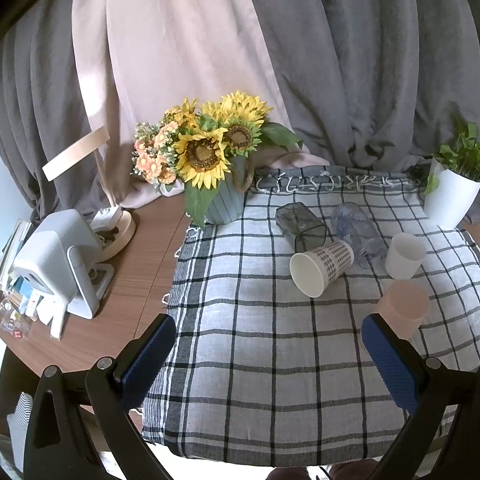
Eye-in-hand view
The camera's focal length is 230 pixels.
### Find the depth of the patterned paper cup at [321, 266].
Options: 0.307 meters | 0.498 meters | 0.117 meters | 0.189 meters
0.307 meters

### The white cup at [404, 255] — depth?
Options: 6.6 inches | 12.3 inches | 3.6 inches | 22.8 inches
12.3 inches

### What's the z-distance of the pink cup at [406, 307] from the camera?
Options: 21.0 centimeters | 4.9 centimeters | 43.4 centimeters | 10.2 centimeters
21.0 centimeters

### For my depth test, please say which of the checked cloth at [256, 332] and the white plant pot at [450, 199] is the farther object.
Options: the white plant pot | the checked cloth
the white plant pot

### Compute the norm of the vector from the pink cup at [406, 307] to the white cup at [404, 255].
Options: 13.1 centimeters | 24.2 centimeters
13.1 centimeters

